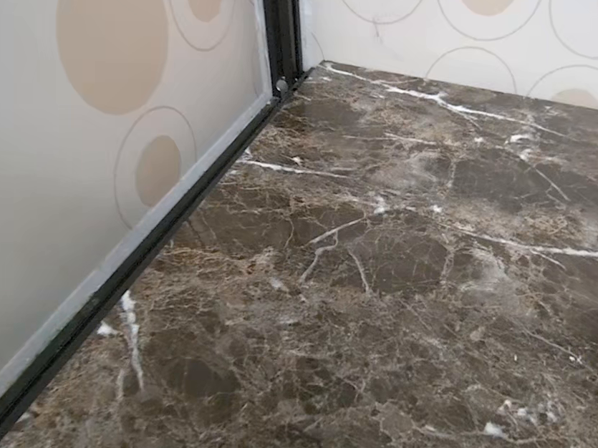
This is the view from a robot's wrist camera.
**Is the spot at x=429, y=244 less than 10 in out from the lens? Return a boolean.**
false

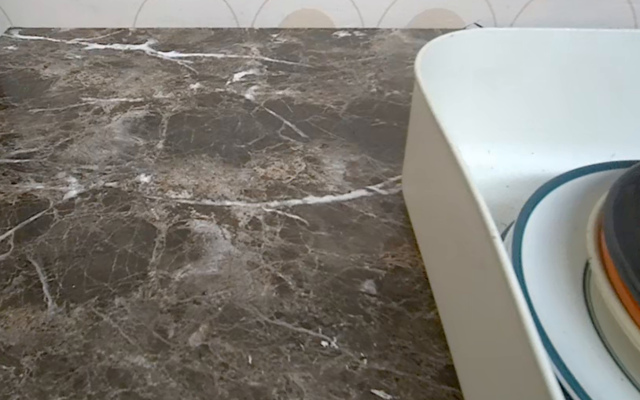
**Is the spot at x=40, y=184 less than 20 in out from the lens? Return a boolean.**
true

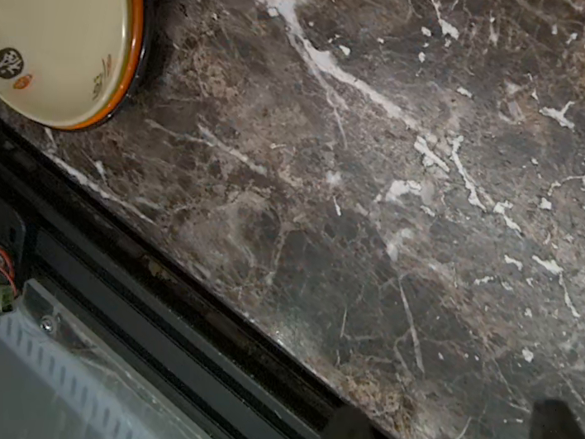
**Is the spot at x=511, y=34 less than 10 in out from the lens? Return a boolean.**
true

